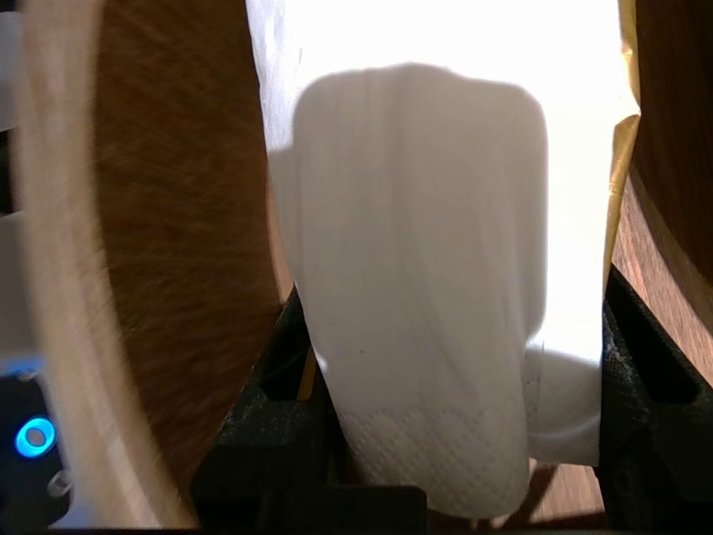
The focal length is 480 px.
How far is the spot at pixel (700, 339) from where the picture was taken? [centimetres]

16.9 cm

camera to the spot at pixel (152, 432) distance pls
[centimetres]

12.8 cm

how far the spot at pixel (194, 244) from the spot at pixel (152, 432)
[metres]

0.060 m

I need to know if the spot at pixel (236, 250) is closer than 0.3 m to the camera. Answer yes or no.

Yes

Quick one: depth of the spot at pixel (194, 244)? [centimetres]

16.2 cm

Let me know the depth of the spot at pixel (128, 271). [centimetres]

13.6 cm

